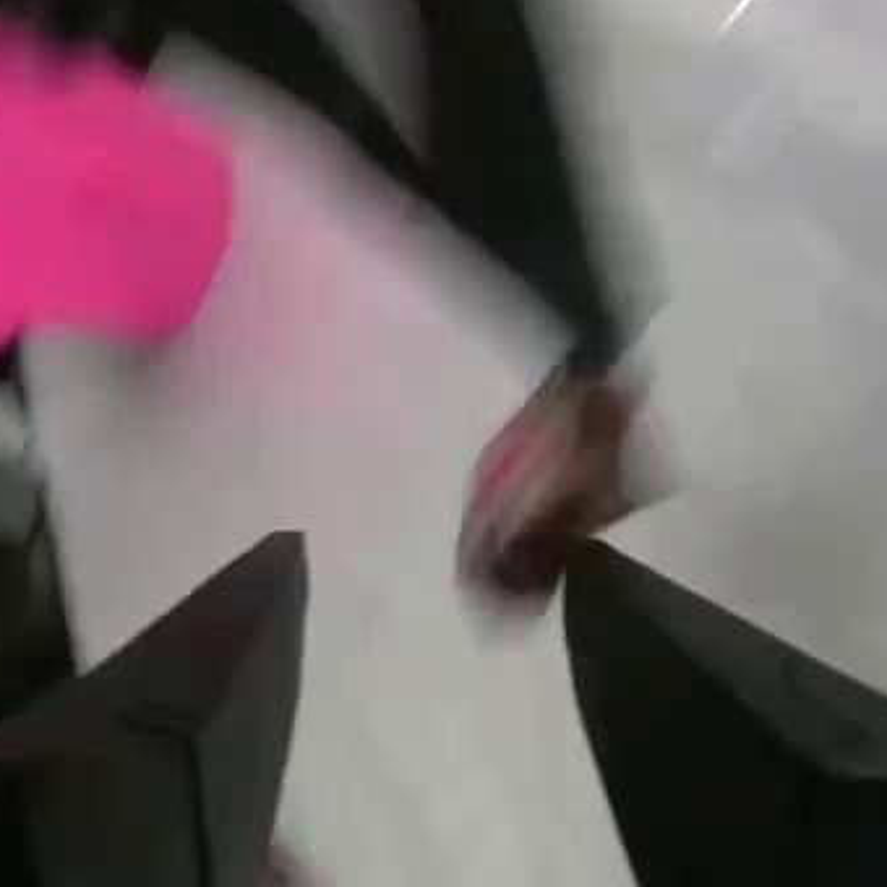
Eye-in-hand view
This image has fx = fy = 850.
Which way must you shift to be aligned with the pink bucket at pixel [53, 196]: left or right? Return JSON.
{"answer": "left"}

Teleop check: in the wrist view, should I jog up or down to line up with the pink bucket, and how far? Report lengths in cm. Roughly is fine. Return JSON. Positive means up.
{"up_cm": 2}

